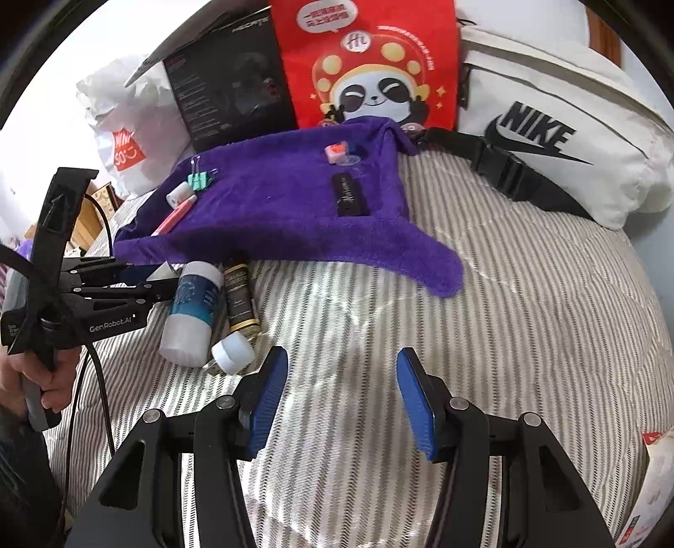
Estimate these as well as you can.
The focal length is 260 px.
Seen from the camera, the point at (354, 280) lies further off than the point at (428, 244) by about 2.7 centimetres.
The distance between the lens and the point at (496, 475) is 9.5 centimetres.
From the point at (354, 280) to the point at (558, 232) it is 21.9 centimetres.
